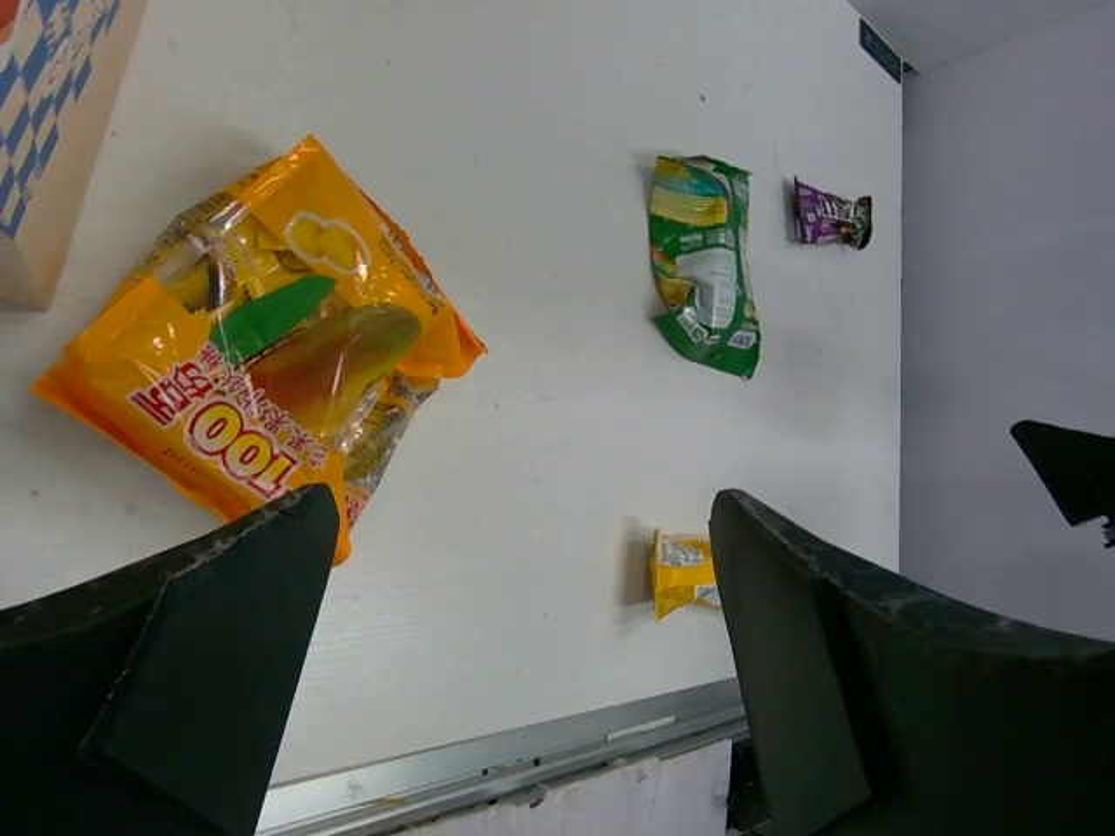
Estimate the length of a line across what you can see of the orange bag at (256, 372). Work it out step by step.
Physical span: about 14.3 cm
Opposite edges: (179, 486), (373, 203)
Apparent span = sqrt((373 - 179)^2 + (486 - 203)^2) = 343 px
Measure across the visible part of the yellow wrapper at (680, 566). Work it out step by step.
Physical span: about 4.8 cm
Opposite edges: (675, 535), (686, 602)
Apparent span = sqrt((686 - 675)^2 + (602 - 535)^2) = 68 px
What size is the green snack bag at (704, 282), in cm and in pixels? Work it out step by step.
Physical span: about 16.1 cm
Opposite edges: (696, 156), (710, 367)
Apparent span = sqrt((710 - 696)^2 + (367 - 156)^2) = 211 px
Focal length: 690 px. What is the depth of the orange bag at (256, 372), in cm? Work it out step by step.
Distance from the camera = focal length * physical span / apparent span = 690 * 14.3 / 343 = 28.8 cm
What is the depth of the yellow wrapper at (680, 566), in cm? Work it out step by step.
Distance from the camera = focal length * physical span / apparent span = 690 * 4.8 / 68 = 48.7 cm
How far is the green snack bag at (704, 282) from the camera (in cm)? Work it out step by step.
Distance from the camera = focal length * physical span / apparent span = 690 * 16.1 / 211 = 52.6 cm
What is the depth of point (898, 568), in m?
0.800
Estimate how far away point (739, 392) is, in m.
0.586
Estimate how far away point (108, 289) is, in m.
0.291
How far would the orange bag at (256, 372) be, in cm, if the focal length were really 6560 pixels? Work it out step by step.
Distance from the camera = focal length * physical span / apparent span = 6560 * 14.3 / 343 = 273.5 cm
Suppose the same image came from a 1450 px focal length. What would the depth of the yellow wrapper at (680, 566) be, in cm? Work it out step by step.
Distance from the camera = focal length * physical span / apparent span = 1450 * 4.8 / 68 = 102.4 cm
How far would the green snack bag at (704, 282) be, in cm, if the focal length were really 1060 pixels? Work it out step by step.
Distance from the camera = focal length * physical span / apparent span = 1060 * 16.1 / 211 = 80.9 cm
